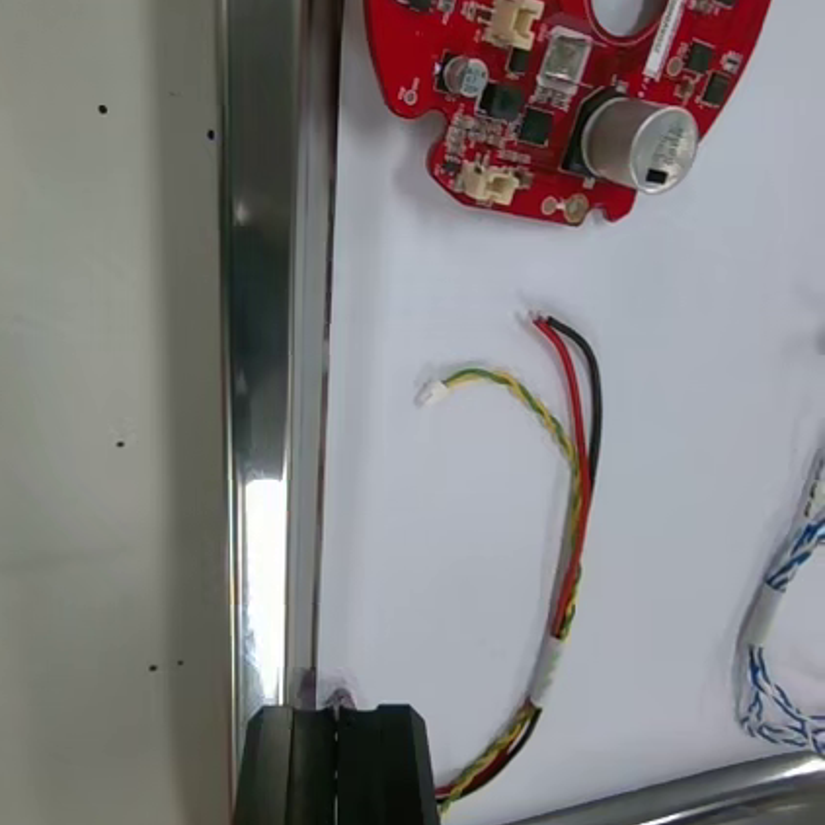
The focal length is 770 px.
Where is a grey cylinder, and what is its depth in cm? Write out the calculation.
Pixel: (638, 145)
Endpoints: (584, 134), (695, 156)
Size in pixels = √((695 − 584)² + (156 − 134)²) = 113 px
Actual size ≈ 2.1 cm
Depth = focal length × actual size ÷ size in pixels = 770 × 2.1 ÷ 113 = 14.3 cm
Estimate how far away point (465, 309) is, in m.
0.164
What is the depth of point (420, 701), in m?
0.209
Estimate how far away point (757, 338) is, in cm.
19.1
